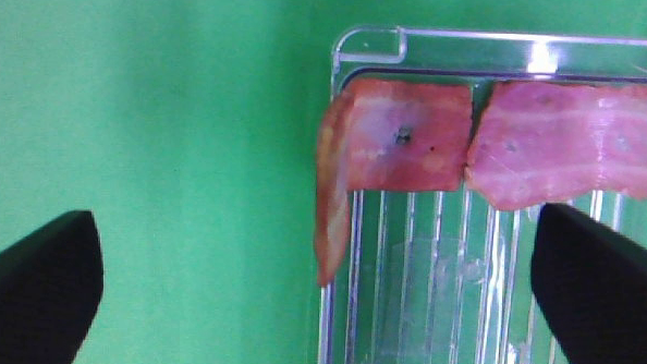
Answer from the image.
- How far must the jaws travel forward to reach the level of the slice near 392,135?
(A) 8.8 cm
(B) 64.5 cm
(C) 33.2 cm
(D) 17.1 cm
- (A) 8.8 cm
- Is the target, the slice near 392,135, left or right of where the fingers are?
(A) right
(B) left
- (A) right
